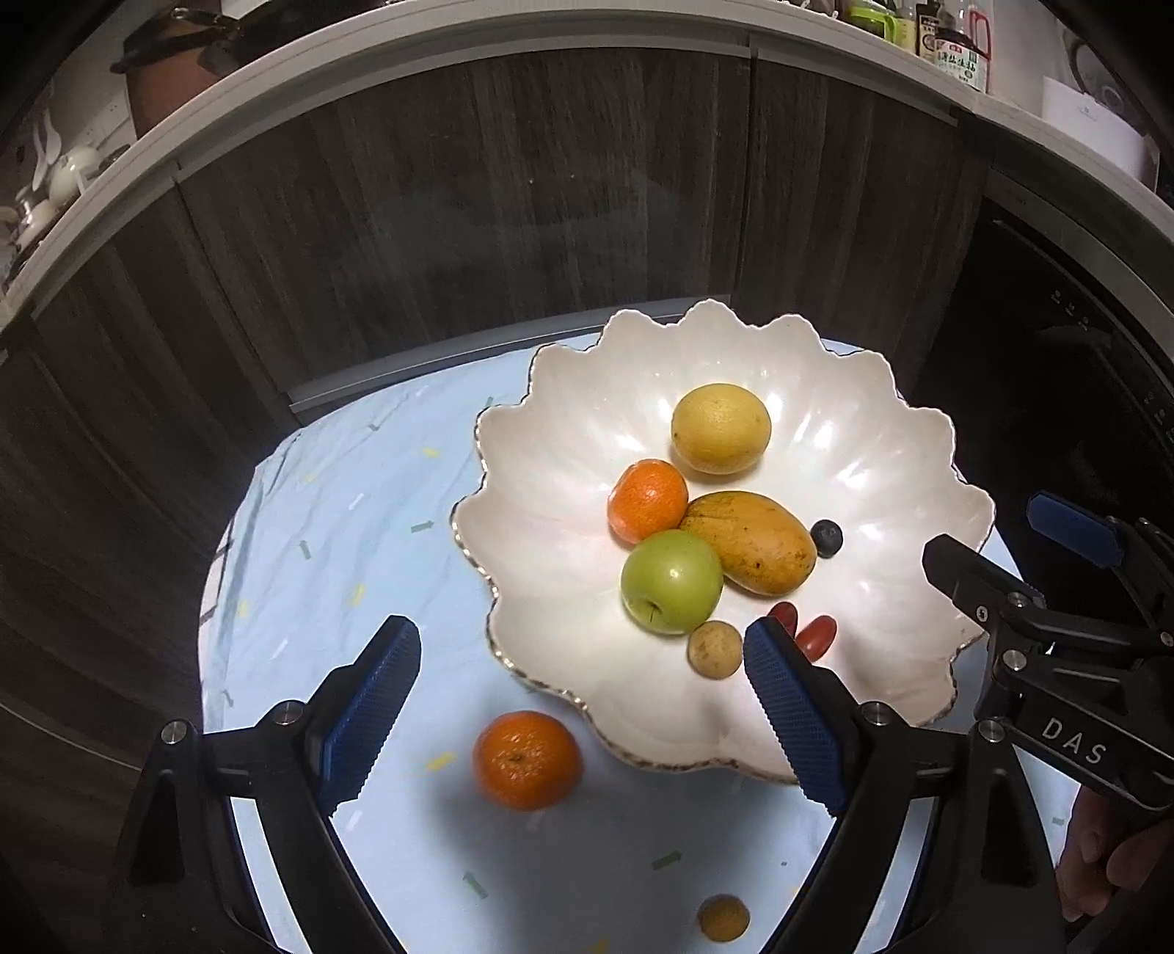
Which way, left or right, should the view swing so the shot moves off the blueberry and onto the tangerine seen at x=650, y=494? left
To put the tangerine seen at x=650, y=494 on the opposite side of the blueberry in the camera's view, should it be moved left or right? right
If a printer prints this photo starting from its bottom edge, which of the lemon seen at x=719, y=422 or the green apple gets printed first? the green apple
